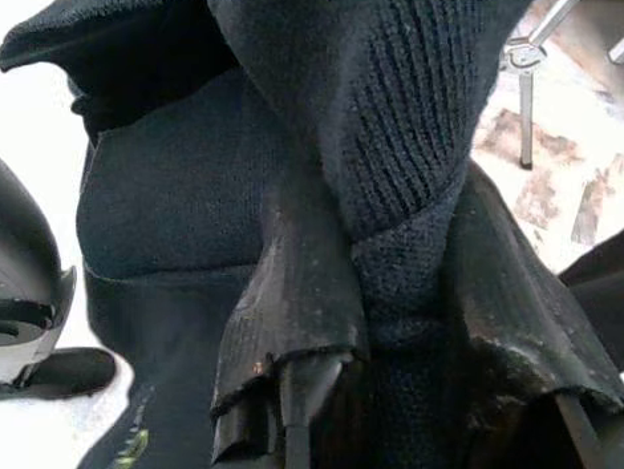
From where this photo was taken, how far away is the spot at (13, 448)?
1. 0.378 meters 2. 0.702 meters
2
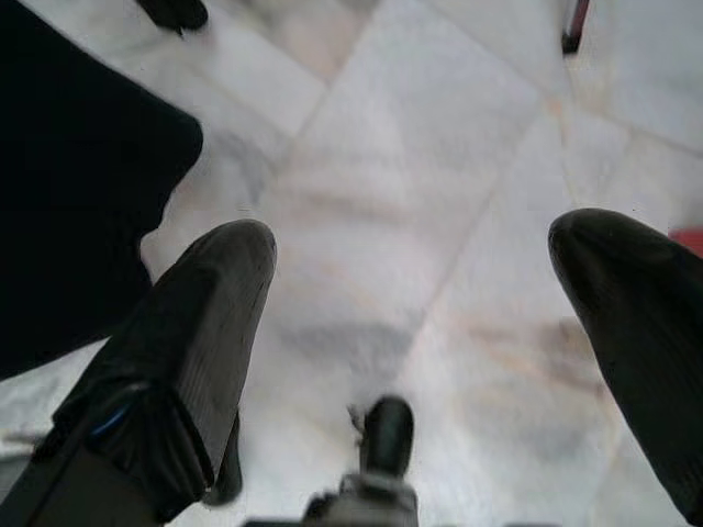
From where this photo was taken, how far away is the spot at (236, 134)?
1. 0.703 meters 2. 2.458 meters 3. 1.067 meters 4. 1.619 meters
1
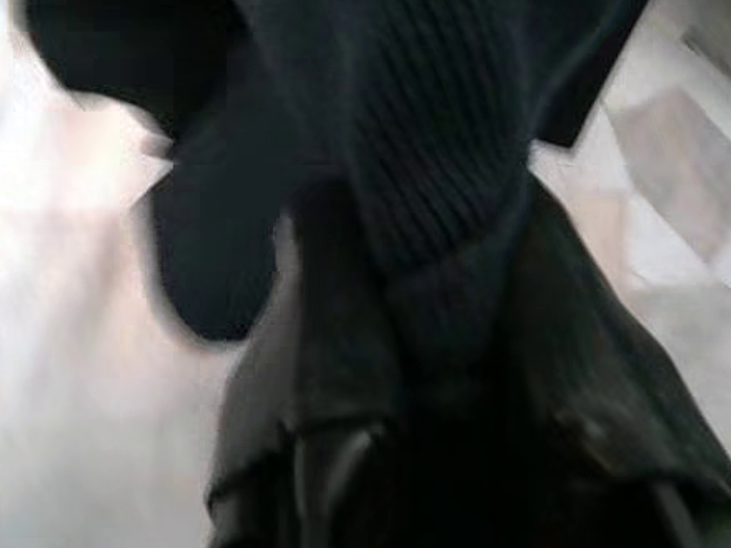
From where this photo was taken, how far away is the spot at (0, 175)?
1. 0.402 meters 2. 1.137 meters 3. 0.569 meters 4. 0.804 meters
4
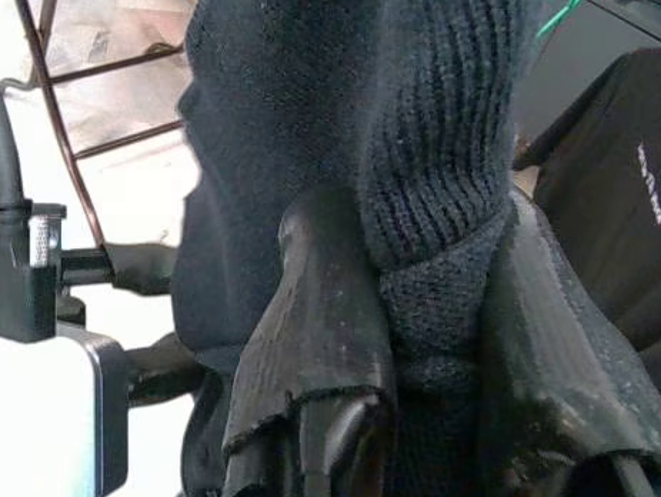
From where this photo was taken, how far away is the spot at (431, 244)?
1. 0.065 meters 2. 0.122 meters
1
